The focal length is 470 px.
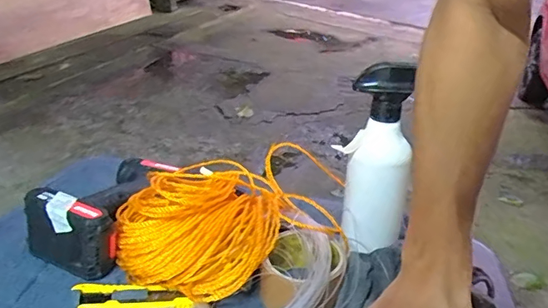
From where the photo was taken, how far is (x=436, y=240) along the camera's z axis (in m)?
0.360

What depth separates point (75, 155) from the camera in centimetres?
252.9

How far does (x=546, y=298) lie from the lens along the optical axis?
67.91 inches

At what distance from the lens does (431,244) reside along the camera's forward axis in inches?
14.26

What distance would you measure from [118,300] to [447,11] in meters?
0.392

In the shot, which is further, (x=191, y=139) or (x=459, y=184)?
(x=191, y=139)

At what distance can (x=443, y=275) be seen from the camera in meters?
0.354

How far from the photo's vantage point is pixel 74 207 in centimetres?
49.0

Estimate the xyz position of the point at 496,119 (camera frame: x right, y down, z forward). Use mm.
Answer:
(168, -26, 361)

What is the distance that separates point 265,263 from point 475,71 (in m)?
0.265

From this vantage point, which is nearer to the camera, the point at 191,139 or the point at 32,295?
the point at 32,295

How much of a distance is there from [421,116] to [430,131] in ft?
0.050

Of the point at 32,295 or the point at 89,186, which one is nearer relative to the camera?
the point at 32,295

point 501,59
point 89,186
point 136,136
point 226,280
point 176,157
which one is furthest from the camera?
point 136,136

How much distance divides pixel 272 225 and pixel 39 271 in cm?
25.5

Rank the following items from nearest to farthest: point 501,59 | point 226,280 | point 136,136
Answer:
point 501,59 < point 226,280 < point 136,136

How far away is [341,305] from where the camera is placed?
0.474 metres

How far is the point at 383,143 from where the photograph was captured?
507 mm

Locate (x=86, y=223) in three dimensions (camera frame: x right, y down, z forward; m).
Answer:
(-0.189, 0.070, 0.472)

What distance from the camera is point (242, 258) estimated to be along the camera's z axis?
48.5cm

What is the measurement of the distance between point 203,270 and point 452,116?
27.8 centimetres

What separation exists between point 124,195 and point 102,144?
86.91 inches

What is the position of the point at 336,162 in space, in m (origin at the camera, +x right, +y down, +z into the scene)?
(0.334, 0.047, 2.564)
